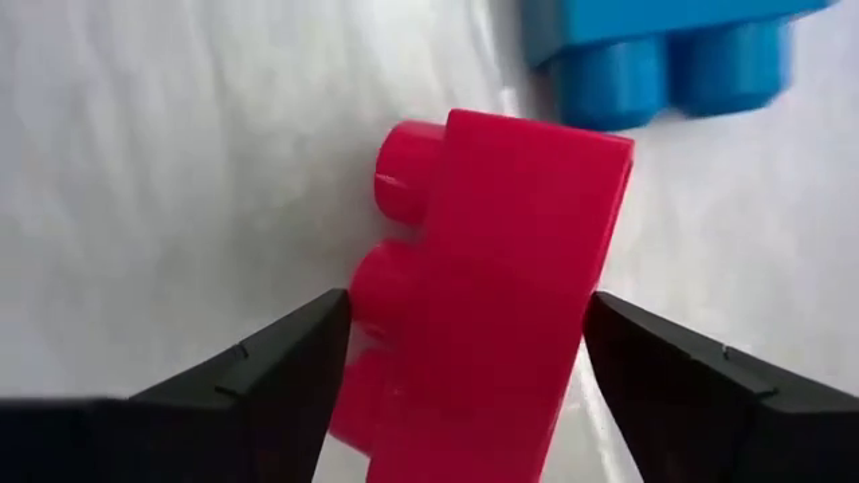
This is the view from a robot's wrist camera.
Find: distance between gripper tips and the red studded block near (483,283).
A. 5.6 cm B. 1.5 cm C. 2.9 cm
B
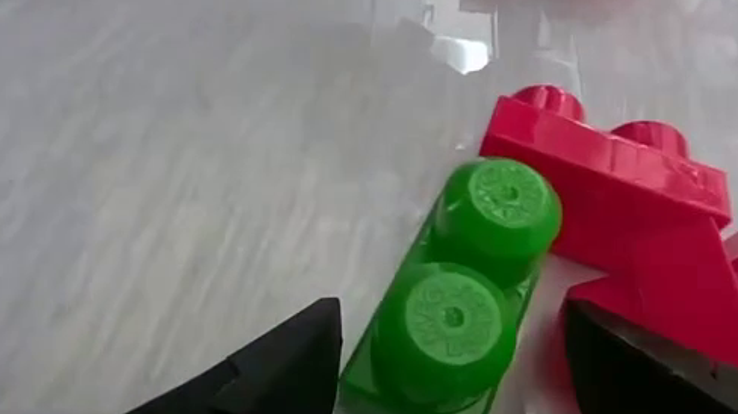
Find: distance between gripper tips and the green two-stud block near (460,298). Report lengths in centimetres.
1.0 cm
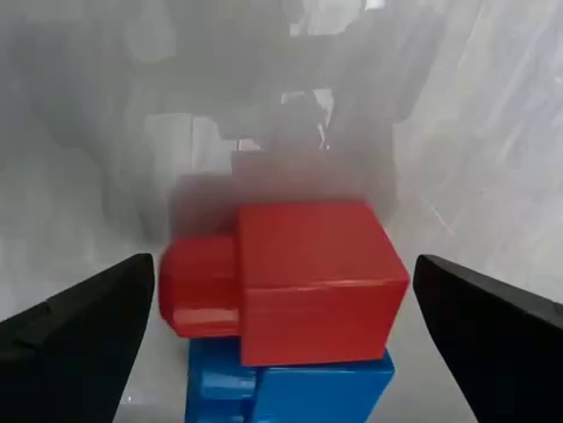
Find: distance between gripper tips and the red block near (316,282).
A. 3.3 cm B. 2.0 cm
B
